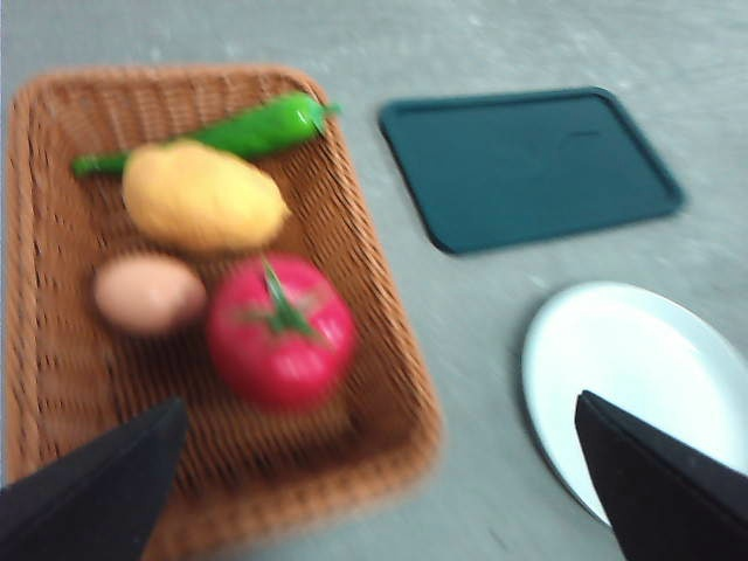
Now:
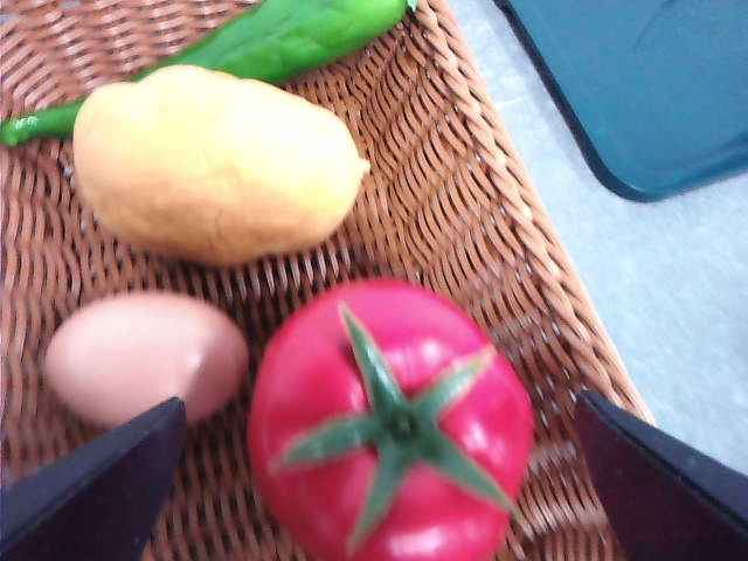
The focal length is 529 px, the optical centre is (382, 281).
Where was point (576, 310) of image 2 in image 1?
[388, 290]
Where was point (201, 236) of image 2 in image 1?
[191, 232]
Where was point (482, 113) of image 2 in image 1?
[351, 189]
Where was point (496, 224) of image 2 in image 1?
[354, 247]
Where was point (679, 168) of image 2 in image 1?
[476, 240]
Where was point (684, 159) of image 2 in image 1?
[480, 235]
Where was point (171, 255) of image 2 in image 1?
[171, 244]
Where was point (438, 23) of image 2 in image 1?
[334, 141]
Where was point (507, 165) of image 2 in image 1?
[363, 217]
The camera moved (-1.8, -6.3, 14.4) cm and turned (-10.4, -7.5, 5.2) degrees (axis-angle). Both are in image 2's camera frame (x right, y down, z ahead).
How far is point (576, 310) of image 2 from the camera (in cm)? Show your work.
Match in image 1: (388, 290)
Lens distortion: small
Without the rotation = (388, 290) rotated by (10.4, 7.5, -5.2) degrees = (455, 189)
Disparity in x = 455 - 576 = -121 px
Pixels from centre = 455 - 382 = 73 px
Depth = (focal length * move right - pixels from centre * move ahead) / disparity = (529 * (-1.8) - 73 * 14.4) / (-121) = (-952.2 - 1051.2) / (-121) = -2003.4 / (-121) = 16.6 cm
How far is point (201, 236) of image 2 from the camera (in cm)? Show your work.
Match in image 1: (191, 232)
Lens distortion: small
Without the rotation = (191, 232) rotated by (10.4, 7.5, -5.2) degrees = (254, 151)
Disparity in y = 151 - 236 = -85 px
Pixels from centre = 151 - 281 = -130 px
Depth = (focal length * move down - pixels from centre * move ahead) / disparity = (529 * (-6.3) - (-130) * 14.4) / (-85) = (-3332.7 - (-1872)) / (-85) = -1460.7 / (-85) = 17.2 cm
